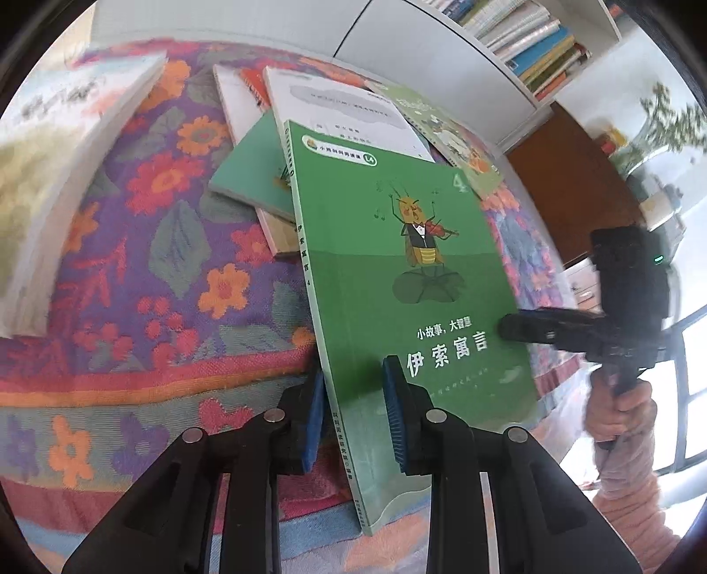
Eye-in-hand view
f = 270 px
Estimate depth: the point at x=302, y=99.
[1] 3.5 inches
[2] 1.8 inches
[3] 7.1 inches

[3]

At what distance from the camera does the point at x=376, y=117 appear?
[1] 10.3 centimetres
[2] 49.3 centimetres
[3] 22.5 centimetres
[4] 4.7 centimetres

[3]

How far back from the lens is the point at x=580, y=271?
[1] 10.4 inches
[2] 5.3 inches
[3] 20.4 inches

[3]

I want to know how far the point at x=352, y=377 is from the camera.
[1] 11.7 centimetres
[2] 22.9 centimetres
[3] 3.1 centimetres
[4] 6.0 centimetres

[1]

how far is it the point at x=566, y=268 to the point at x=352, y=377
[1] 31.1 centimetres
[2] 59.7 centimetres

[2]

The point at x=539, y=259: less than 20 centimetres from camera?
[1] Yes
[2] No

[2]

